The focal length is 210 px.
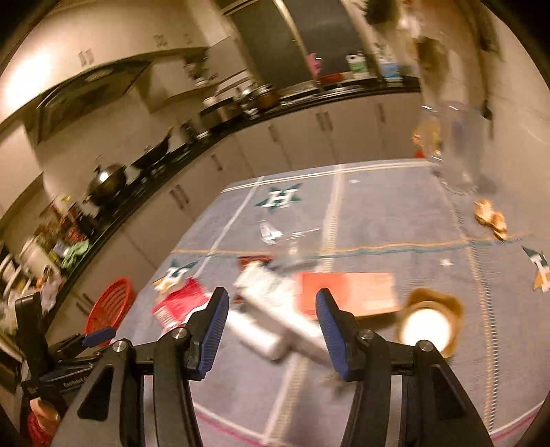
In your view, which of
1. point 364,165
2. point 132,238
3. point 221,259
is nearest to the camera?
point 221,259

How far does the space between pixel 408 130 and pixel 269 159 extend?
1.071 metres

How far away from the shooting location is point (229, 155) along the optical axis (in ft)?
4.914

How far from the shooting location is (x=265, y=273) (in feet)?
0.732

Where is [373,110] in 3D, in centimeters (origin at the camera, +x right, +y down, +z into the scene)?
(64.7, -80.4, 103.7)

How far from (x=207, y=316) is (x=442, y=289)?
0.773ft

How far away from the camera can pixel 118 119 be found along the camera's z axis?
1111mm

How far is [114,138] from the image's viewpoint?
3.680 ft

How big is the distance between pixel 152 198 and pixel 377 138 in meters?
1.416

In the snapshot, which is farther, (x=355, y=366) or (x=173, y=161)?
(x=173, y=161)

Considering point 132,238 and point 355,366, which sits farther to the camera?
point 132,238

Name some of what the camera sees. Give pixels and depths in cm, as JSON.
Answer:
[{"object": "orange flat packet", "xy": [347, 292], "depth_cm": 18.4}, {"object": "paper cup", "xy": [426, 330], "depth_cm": 14.9}, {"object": "white bottle", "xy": [254, 332], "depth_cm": 20.0}]

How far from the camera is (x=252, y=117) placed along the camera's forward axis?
1551 millimetres

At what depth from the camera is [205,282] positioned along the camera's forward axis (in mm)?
328

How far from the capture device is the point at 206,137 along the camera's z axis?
153.0 cm

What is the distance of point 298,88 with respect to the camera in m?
1.567

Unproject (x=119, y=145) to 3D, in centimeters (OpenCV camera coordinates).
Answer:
(-113.8, -69.0, 116.6)

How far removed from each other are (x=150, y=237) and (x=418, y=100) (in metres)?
1.755
